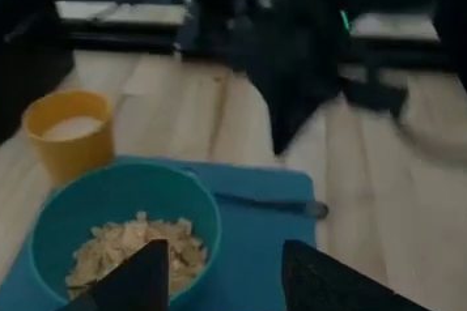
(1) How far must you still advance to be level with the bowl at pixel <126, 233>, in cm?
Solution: Roughly 24.1 cm ahead of the tips.
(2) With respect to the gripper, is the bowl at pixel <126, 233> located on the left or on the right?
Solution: Easy: left.
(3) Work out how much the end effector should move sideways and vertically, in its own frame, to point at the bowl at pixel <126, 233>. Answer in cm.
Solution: It's 7.0 cm to the left and 10.8 cm down in the gripper's frame.
